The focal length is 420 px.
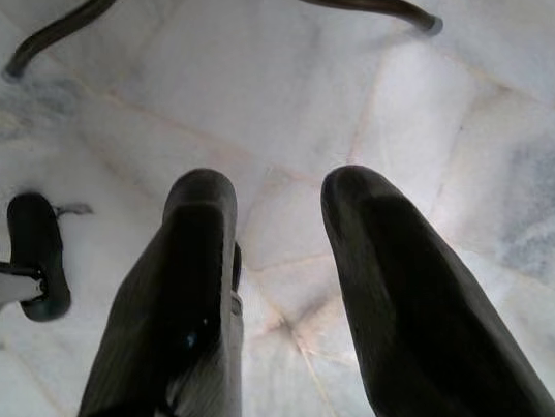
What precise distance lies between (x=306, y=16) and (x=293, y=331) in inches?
19.01

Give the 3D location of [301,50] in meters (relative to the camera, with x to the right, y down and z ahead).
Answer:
(0.036, -0.240, 0.629)

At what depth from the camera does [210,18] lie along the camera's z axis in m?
0.622

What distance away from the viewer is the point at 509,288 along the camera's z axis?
2.200 ft

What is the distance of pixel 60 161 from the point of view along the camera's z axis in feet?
2.065

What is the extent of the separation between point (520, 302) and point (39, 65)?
0.827 metres

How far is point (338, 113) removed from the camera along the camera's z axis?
63.7 centimetres

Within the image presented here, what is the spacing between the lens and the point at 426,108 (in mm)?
641

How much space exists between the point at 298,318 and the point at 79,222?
14.52 inches

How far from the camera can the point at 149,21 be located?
0.619 meters

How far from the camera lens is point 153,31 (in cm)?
62.1

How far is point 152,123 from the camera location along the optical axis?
630mm

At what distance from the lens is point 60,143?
62.8cm

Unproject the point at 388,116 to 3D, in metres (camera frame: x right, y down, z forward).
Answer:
(0.168, -0.140, 0.640)

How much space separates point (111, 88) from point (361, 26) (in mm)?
391

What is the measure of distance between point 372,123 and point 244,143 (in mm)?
197

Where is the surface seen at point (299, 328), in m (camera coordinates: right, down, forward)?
(0.033, 0.186, 0.658)

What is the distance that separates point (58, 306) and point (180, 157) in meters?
0.286
